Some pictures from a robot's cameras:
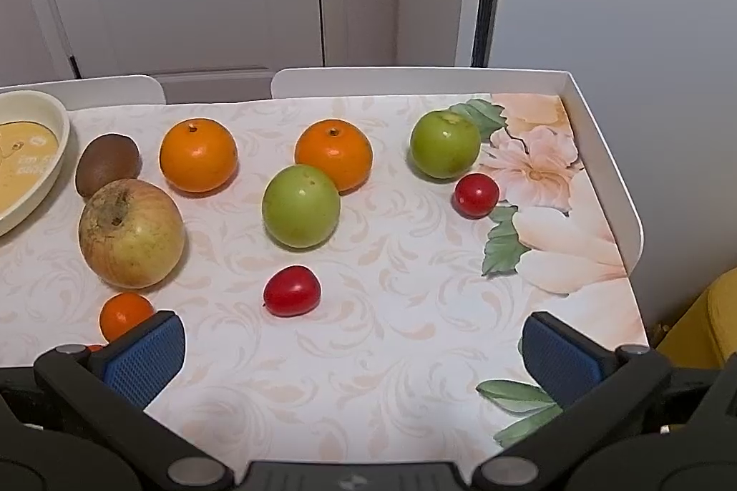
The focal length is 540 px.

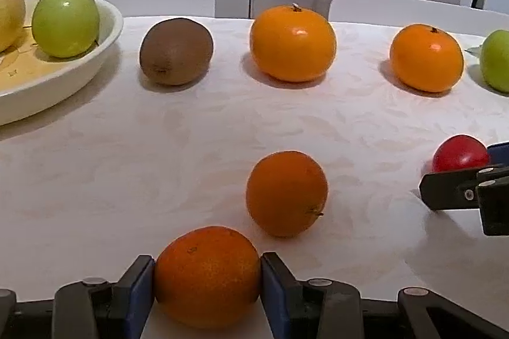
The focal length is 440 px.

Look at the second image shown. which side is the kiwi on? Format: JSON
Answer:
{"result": "left"}
